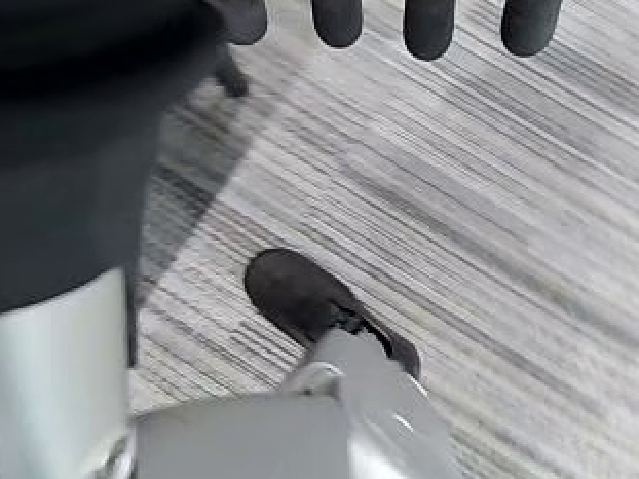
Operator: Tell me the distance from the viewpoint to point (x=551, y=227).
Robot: Depth: 56.7 centimetres.
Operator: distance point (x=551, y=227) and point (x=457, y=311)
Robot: My estimate is 11.4 centimetres.
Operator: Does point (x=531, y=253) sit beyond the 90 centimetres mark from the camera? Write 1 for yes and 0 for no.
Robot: 0
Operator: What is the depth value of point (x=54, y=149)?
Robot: Around 6.2 centimetres.
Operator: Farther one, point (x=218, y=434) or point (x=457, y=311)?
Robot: That's point (x=457, y=311).
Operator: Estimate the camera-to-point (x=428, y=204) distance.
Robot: Its depth is about 57.9 centimetres.
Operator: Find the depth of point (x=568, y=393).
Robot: Roughly 55.7 centimetres.
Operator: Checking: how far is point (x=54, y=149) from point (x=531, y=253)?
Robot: About 54.9 centimetres apart.
